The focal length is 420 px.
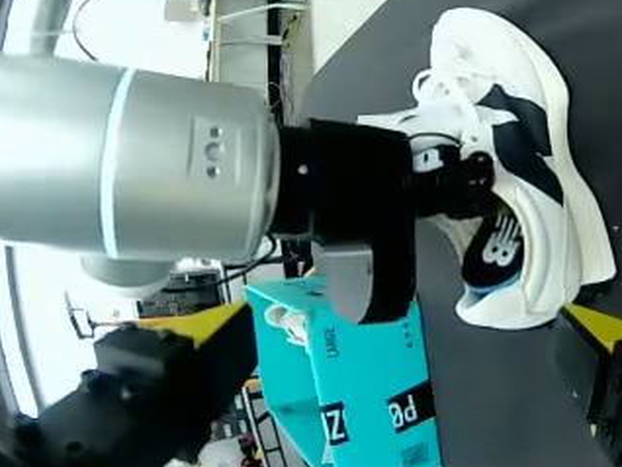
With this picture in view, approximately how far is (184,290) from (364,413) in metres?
2.490

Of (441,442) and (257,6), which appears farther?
(257,6)

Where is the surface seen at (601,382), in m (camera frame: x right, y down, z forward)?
(0.055, 0.033, 0.064)

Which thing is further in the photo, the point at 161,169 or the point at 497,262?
the point at 497,262

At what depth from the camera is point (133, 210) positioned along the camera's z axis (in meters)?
0.175

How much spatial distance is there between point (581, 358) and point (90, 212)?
192mm

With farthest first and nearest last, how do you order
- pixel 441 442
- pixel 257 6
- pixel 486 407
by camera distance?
pixel 257 6, pixel 441 442, pixel 486 407

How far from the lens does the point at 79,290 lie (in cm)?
283.7

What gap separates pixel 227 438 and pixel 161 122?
3241mm

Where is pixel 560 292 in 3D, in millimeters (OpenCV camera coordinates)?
(172, 48, 251)

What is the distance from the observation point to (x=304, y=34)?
2911mm

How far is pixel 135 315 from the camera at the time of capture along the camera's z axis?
2797 millimetres

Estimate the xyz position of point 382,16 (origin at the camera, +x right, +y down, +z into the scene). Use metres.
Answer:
(0.095, -0.313, 0.531)

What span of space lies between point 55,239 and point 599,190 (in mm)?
363

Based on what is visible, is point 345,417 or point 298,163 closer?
point 298,163

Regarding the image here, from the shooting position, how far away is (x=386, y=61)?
53.6 centimetres

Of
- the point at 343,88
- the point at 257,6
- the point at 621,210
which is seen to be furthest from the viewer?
the point at 257,6

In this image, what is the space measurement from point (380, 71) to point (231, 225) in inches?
17.63

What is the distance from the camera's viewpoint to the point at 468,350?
1.451ft

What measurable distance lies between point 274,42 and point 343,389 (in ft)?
11.572

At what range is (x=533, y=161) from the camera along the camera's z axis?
0.259 m

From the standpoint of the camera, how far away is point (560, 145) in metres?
0.269

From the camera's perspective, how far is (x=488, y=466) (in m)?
0.426
